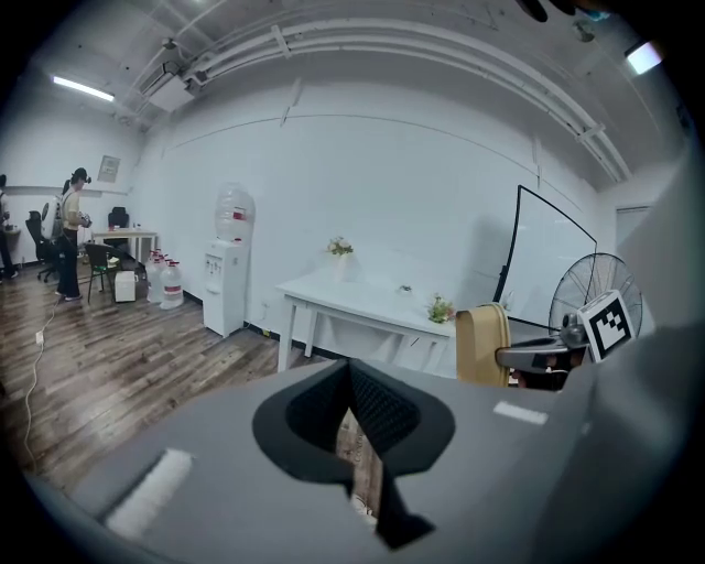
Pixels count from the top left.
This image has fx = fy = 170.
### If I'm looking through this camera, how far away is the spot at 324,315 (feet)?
4.5

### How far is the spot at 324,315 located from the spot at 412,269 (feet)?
2.7

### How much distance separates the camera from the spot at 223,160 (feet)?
4.3

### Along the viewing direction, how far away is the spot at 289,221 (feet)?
4.3

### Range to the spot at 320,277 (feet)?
3.8

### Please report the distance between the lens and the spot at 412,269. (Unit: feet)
4.0

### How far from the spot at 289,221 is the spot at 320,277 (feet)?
1.9

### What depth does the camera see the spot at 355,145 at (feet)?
3.7

